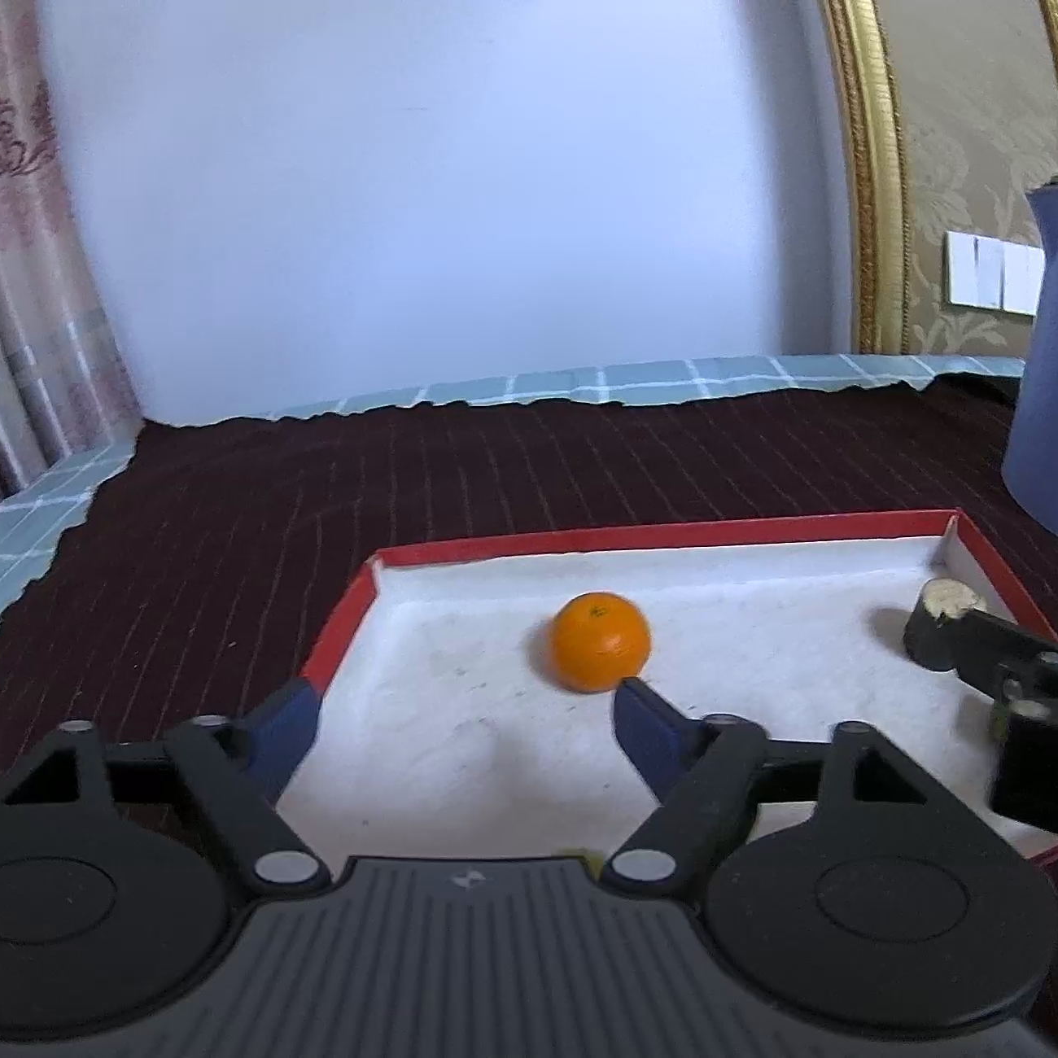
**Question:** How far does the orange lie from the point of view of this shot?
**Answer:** About 0.234 meters.

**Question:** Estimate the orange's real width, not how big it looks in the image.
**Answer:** About 0.043 meters.

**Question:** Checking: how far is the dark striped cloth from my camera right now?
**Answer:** About 0.438 meters.

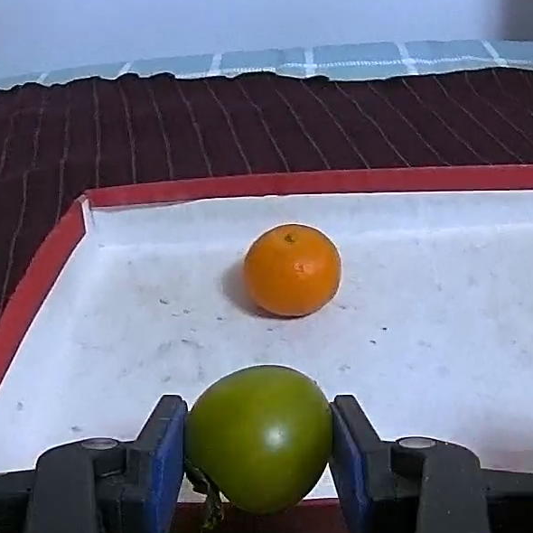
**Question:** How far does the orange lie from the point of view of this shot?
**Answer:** About 0.287 meters.

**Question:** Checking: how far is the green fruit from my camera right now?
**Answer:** About 0.132 meters.

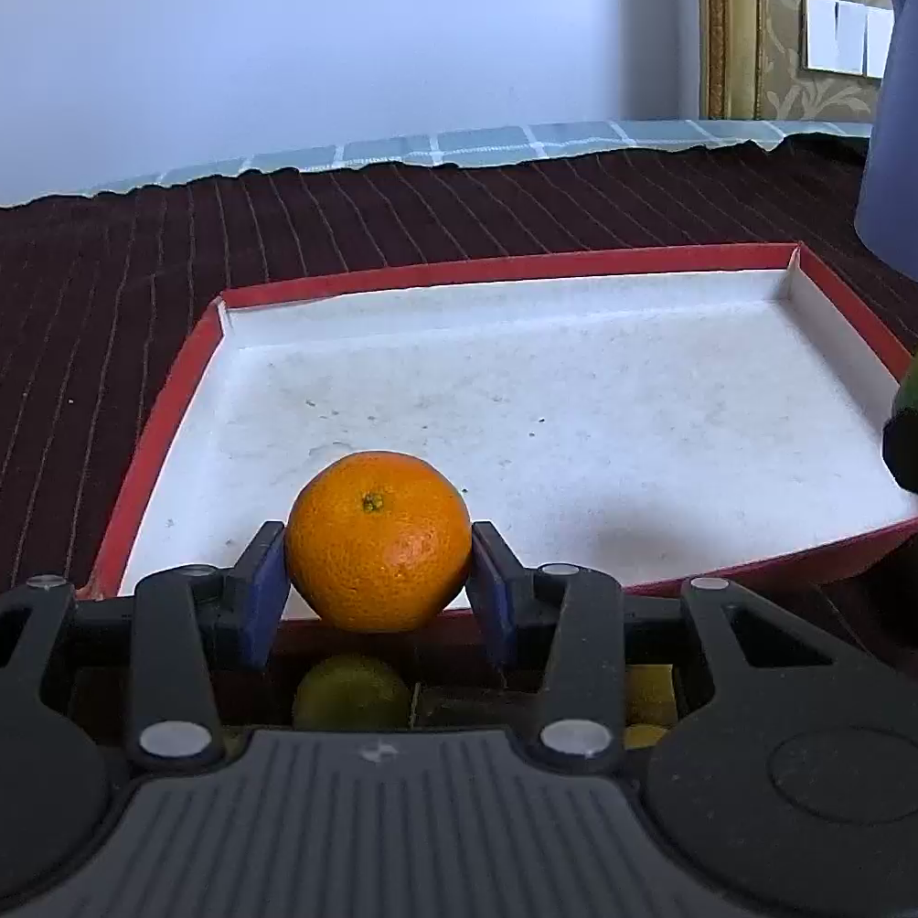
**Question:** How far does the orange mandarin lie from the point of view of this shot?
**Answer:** About 0.127 meters.

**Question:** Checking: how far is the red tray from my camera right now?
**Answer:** About 0.262 meters.

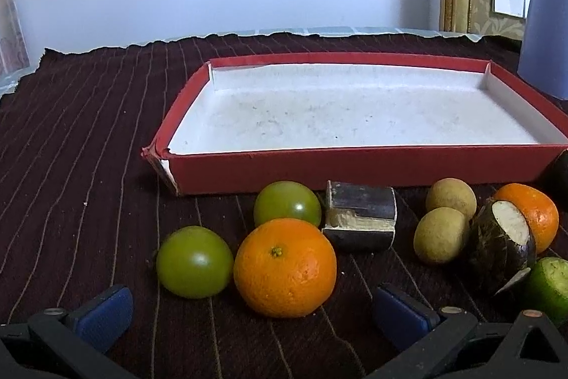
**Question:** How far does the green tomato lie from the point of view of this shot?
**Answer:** About 0.153 meters.

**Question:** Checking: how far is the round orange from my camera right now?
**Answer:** About 0.140 meters.

